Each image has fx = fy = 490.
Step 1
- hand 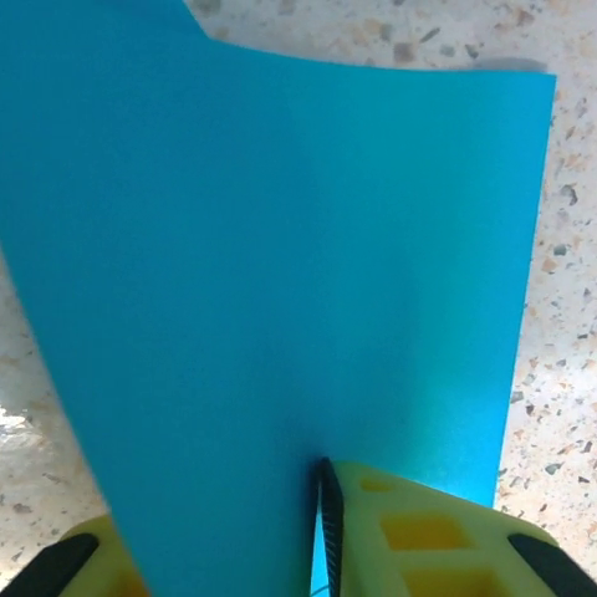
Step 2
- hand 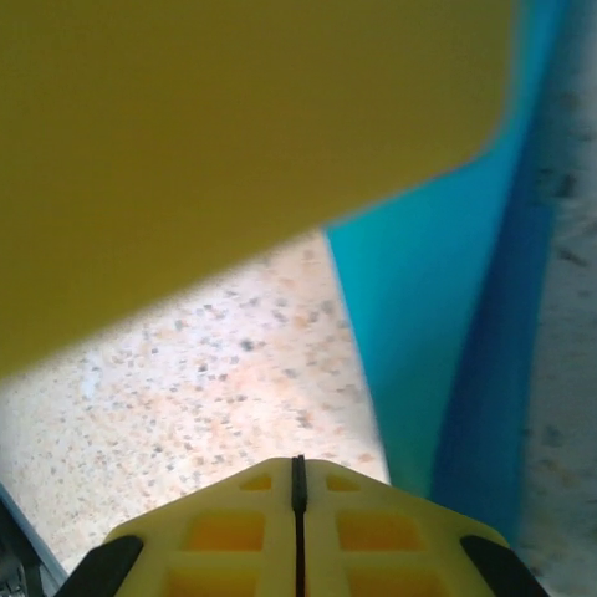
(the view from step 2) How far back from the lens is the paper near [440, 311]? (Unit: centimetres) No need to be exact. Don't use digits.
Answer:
Nine centimetres
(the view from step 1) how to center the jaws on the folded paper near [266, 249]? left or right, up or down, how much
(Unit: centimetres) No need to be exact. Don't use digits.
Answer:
One centimetre left and five centimetres up
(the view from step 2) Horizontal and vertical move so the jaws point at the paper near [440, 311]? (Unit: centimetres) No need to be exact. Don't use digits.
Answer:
Two centimetres right and three centimetres up
